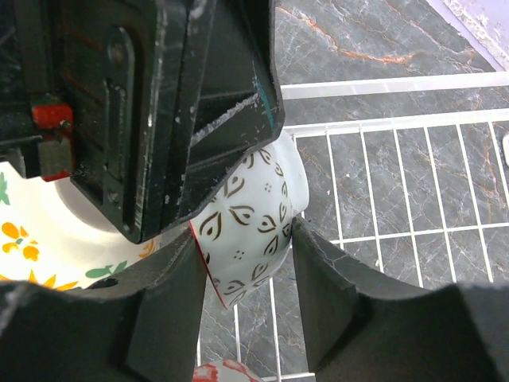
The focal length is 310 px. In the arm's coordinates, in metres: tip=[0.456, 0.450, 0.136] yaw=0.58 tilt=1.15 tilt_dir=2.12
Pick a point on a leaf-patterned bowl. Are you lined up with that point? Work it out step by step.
Leaf-patterned bowl: pixel (242, 230)
Spot straight below the gripper: (250, 227)
Error right in the image ≈ -0.005 m
Error up in the image ≈ -0.005 m
Image right, in the arm's axes = (cos(yaw), sin(yaw)) = (cos(0.58), sin(0.58)) = (0.836, 0.548)
Image up, in the arm's axes = (-sin(yaw), cos(yaw)) = (-0.548, 0.836)
Move = error right · image right + error up · image up = -0.005 · (0.836, 0.548) + (-0.005) · (-0.548, 0.836) = (-0.001, -0.007) m
Target = tip + move = (0.456, 0.450) + (-0.001, -0.007) = (0.455, 0.443) m
Length of the move = √((-0.001)² + (-0.007)²) = 0.007 m
Lined up (within 0.02 m)? 0.007 < 0.02, so yes
